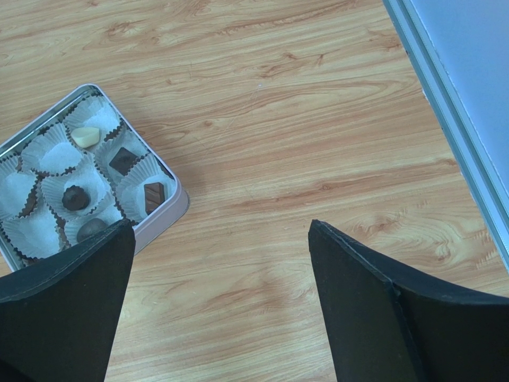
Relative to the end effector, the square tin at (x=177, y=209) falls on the left.
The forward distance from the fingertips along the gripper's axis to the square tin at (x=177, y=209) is 5.3 inches.
